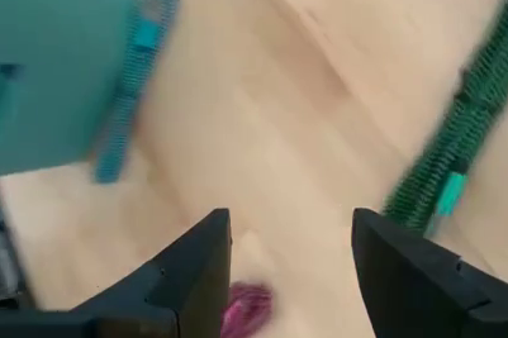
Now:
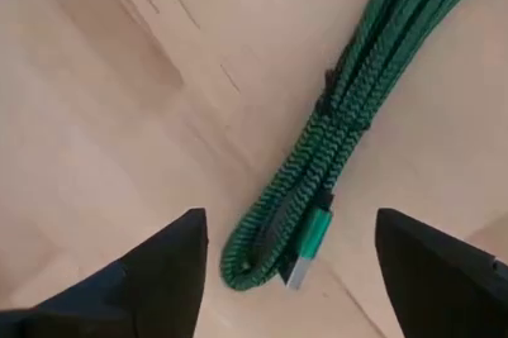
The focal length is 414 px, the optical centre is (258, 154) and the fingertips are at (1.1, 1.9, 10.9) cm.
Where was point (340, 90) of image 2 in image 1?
[472, 81]
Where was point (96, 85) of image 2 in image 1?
[288, 101]
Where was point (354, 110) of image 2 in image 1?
[484, 93]
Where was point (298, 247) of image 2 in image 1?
[436, 207]
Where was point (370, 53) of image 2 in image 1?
[497, 47]
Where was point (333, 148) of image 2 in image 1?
[468, 126]
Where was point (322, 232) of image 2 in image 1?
[458, 193]
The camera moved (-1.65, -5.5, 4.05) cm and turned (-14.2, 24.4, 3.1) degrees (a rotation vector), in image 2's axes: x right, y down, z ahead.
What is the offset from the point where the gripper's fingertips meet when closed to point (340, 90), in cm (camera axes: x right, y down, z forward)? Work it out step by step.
In image 1: (472, 81)
Lens distortion: small
Without the rotation = (472, 81) rotated by (14.2, -24.4, -3.1) degrees = (280, -25)
Disparity in y = -25 − 90 = -115 px
Pixels from centre = -25 − 154 = -179 px
Depth = (focal length × move down − pixels from centre × move ahead) ÷ disparity = (414 × (-5.5) − (-179) × 4.05) ÷ (-115) = (-2277 − (-724.95)) ÷ (-115) = -1552.05 ÷ (-115) = 13.5 cm
Right of the camera = (x − centre x) × depth ÷ focal length = (340 − 258) × 13.5 ÷ 414 = 2.7 cm
Down from the camera = (y − centre y) × depth ÷ focal length = (90 − 154) × 13.5 ÷ 414 = -2.1 cm
Offset = (right, down, depth) − fingertips = (2.7, -2.1, 13.5) − (1.1, 1.9, 10.9) = (1.6, -4.0, 2.6) cm
Is that point where the fingertips would close? no
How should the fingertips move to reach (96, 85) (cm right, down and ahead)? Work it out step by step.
In image 1: (288, 101)
Lens distortion: small
Without the rotation = (288, 101) rotated by (14.2, -24.4, -3.1) degrees = (93, -15)
Disparity in y = -15 − 85 = -100 px
Pixels from centre = -15 − 154 = -169 px
Depth = (focal length × move down − pixels from centre × move ahead) ÷ disparity = (414 × (-5.5) − (-169) × 4.05) ÷ (-100) = (-2277 − (-684.45)) ÷ (-100) = -1592.55 ÷ (-100) = 15.9 cm
Right of the camera = (x − centre x) × depth ÷ focal length = (96 − 258) × 15.9 ÷ 414 = -6.2 cm
Down from the camera = (y − centre y) × depth ÷ focal length = (85 − 154) × 15.9 ÷ 414 = -2.7 cm
Offset = (right, down, depth) − fingertips = (-6.2, -2.7, 15.9) − (1.1, 1.9, 10.9) = (-7.3, -4.6, 5.0) cm
Is that point where the fingertips would close? no
